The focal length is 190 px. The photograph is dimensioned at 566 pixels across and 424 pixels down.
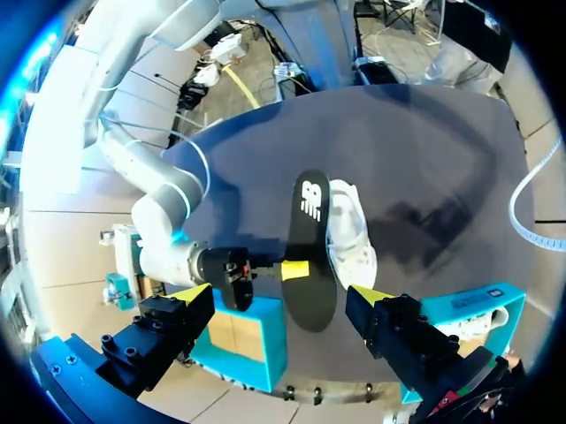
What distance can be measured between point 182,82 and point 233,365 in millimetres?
2868

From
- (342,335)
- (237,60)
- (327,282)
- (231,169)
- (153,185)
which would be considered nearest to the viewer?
(327,282)

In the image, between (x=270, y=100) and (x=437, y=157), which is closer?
(x=437, y=157)

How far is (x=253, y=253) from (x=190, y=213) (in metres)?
0.256

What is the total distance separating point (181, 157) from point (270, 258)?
60.6cm

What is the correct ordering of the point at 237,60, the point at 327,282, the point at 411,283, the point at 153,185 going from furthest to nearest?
the point at 237,60, the point at 411,283, the point at 153,185, the point at 327,282

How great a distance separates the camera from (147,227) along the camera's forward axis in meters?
0.302

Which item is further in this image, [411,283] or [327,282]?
[411,283]

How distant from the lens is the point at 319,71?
0.693 meters

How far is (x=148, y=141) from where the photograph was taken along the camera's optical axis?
1616 millimetres

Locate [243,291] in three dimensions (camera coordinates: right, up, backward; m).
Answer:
(-0.064, -0.128, -0.298)

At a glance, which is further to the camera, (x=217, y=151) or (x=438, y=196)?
(x=217, y=151)

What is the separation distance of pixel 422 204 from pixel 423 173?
0.273 feet

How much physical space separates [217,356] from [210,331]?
120 millimetres

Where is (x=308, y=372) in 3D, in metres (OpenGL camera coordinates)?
(0.095, -0.550, -0.485)

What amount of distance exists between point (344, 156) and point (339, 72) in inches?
22.44

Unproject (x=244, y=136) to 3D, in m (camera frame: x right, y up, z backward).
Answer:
(-0.128, 0.279, -0.602)

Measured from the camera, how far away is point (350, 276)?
0.394 metres

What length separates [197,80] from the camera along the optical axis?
1.642m

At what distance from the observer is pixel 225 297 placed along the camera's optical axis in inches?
11.18

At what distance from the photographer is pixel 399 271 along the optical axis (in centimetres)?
40.3

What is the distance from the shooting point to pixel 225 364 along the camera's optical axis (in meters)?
0.519

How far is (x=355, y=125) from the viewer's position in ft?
1.499
